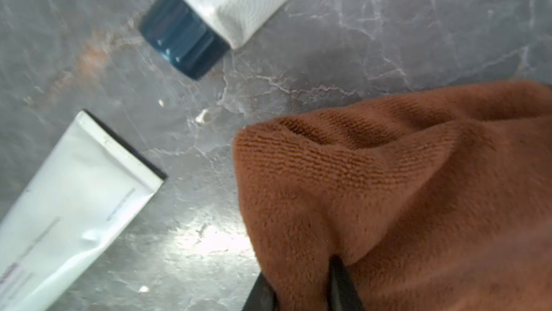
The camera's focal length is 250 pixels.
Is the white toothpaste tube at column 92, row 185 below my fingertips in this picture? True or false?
False
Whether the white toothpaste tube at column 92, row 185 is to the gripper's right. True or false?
False
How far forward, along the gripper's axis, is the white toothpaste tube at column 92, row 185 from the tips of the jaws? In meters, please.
Roughly 0.039 meters
